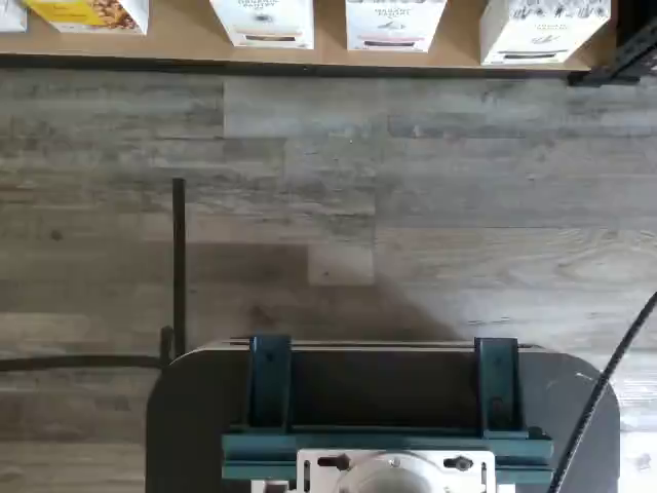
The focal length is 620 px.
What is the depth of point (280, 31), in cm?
85.7
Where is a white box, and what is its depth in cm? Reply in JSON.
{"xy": [524, 31], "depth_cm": 77.0}
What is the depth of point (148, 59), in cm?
94.4
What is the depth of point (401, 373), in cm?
64.8
